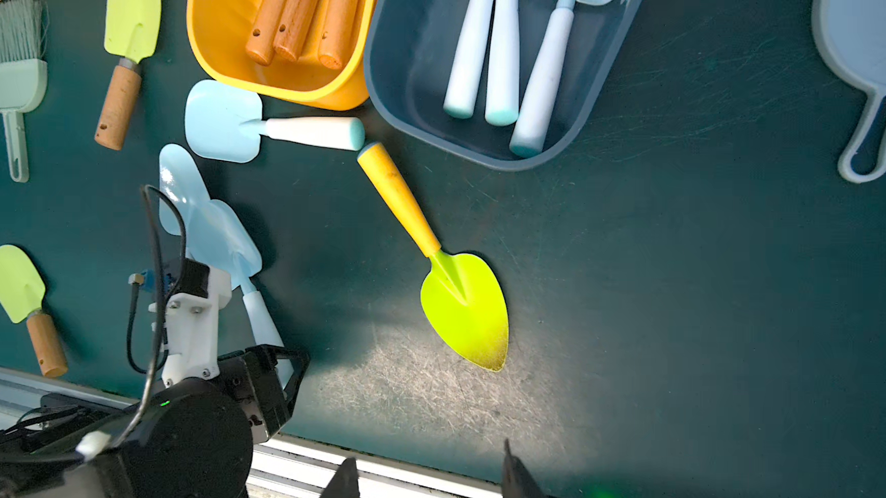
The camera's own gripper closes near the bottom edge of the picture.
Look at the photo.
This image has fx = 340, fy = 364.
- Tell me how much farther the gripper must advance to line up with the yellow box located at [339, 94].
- 0.242 m.
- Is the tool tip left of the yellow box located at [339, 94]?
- No.
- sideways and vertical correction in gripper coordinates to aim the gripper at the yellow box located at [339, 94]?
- 0.072 m to the left and 0.095 m up.
